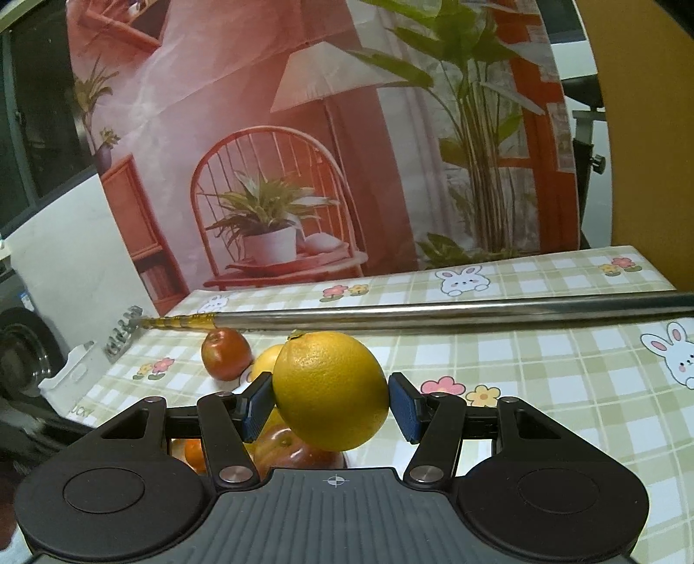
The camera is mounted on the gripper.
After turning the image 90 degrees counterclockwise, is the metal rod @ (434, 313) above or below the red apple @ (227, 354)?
Above
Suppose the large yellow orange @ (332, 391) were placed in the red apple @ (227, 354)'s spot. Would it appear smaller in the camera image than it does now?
Yes
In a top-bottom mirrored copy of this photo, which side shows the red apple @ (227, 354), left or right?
Left
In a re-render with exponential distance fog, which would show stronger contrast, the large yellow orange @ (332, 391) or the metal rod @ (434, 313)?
The large yellow orange
